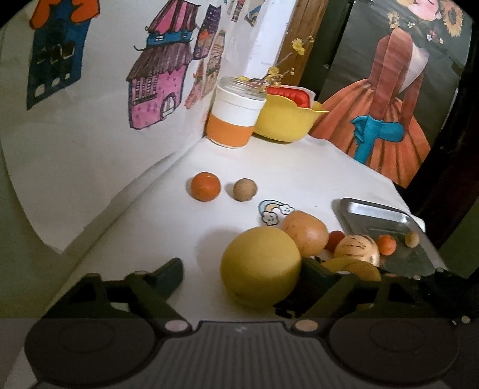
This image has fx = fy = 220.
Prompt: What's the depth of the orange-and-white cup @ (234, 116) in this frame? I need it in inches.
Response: I'd say 12.7 in.

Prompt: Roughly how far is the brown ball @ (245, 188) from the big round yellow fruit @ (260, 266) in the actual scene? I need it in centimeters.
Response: It's about 12.7 cm.

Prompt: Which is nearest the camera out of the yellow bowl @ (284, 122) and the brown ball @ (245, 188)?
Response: The nearer one is the brown ball.

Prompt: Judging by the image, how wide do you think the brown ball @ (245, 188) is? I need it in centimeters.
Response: Around 2.9 cm, I'd say.

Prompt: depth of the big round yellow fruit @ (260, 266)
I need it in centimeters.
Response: I'd estimate 12.9 cm.

